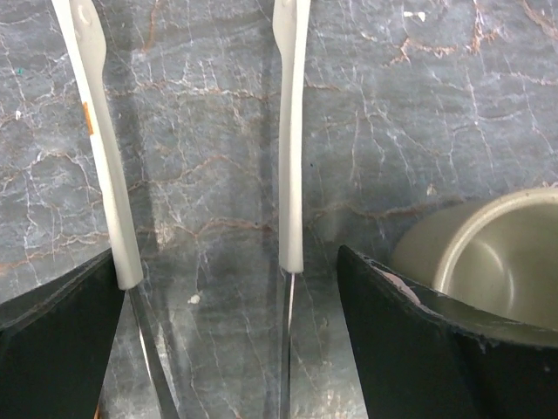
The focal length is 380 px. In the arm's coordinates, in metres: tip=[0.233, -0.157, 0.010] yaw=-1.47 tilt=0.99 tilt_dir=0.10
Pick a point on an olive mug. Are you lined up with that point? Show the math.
Olive mug: at (531, 253)
Going straight down, the gripper lands at: (230, 257)
Gap right in the picture: about 0.107 m
Gap up in the picture: about 0.001 m
Picture right, in the arm's axes = (cos(yaw), sin(yaw)) = (cos(-1.47), sin(-1.47)) = (0.101, -0.995)
Picture up, in the arm's axes = (-sin(yaw), cos(yaw)) = (0.995, 0.101)
Move = gap right * picture right + gap up * picture up = 0.107 * (0.101, -0.995) + 0.001 * (0.995, 0.101) = (0.012, -0.106) m
Goal = tip + move = (0.233, -0.157) + (0.012, -0.106) = (0.245, -0.263) m
Length of the move = sqrt(0.012^2 + (-0.106)^2) = 0.107 m
Lined up (within 0.02 m)? 0.107 >= 0.02, so no
